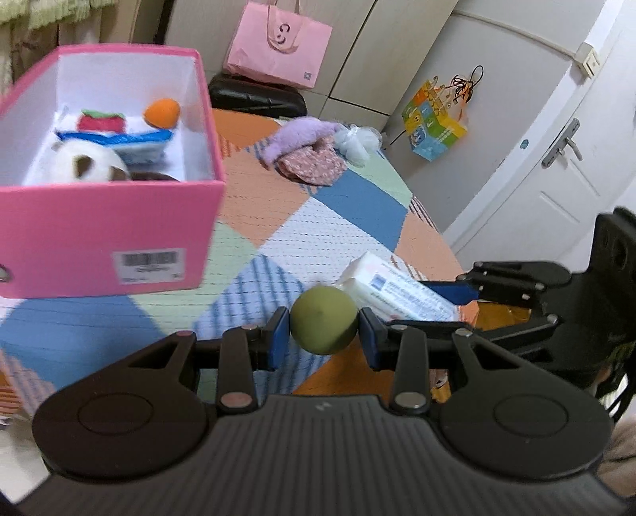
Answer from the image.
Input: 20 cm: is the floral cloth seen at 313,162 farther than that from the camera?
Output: yes
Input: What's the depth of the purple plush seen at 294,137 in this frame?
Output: From where the picture was taken, the purple plush seen at 294,137 is about 35.9 cm away.
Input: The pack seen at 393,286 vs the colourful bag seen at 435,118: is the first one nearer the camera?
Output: yes
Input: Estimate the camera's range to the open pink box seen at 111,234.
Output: Measured from the camera, the open pink box seen at 111,234 is 13.8 cm away.
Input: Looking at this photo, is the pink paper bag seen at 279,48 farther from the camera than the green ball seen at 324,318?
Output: yes
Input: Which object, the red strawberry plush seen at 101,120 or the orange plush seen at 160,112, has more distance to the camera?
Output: Comparing how far the red strawberry plush seen at 101,120 and the orange plush seen at 160,112 are from the camera, the farther is the orange plush.
